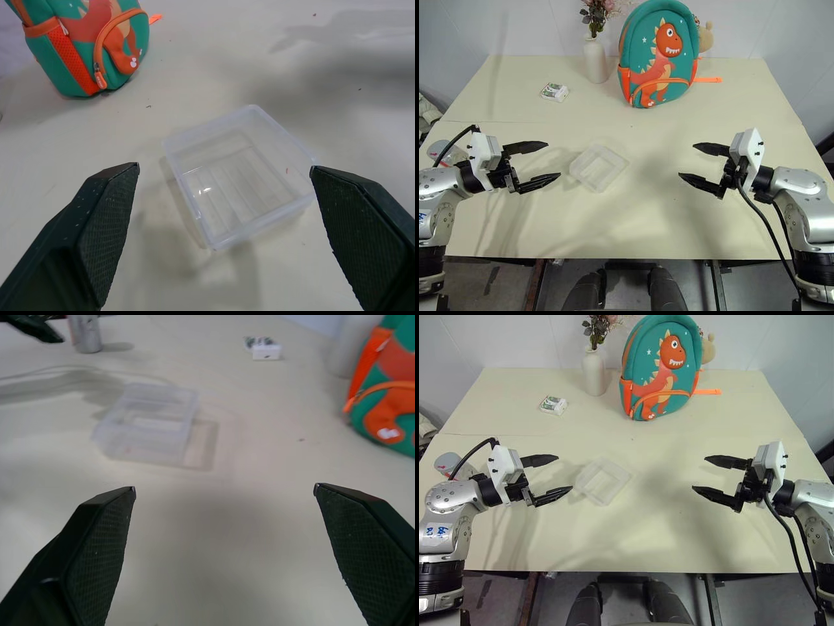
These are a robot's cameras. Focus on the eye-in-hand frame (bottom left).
What's the range from the camera to the spot at pixel (390, 343)?
Answer:
31.1 centimetres
Compute the depth of the spot at pixel (125, 499) in camera coordinates.
Answer:
9.0 centimetres
Does the spot at pixel (360, 394) appear deeper in the image than the spot at pixel (230, 475)? Write 1 for yes and 0 for no.
Answer:
1
Of the spot at pixel (339, 534) and the spot at pixel (404, 364), is the latter farther from the camera? Write 1 for yes and 0 for no.
Answer:
1
Give the depth of the spot at pixel (95, 445) relative to the camera.
Answer:
30.1 centimetres
